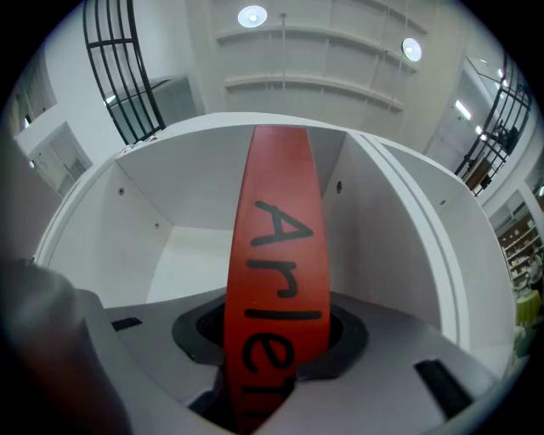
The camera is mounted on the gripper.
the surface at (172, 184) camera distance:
0.203 meters
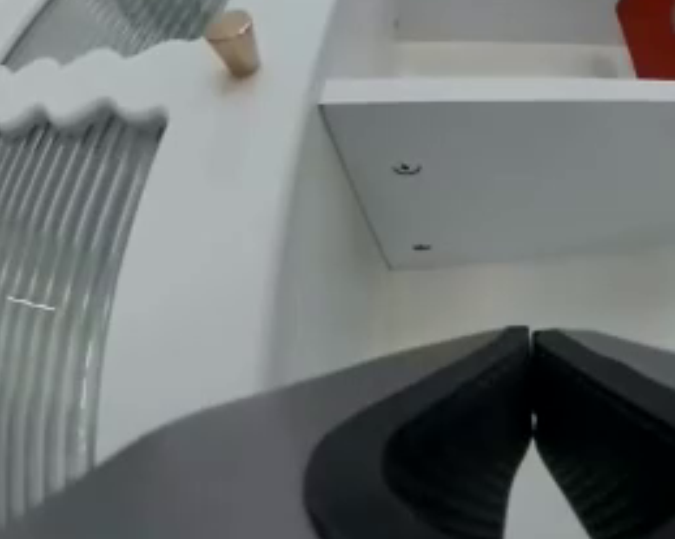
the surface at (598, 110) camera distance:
0.145 meters
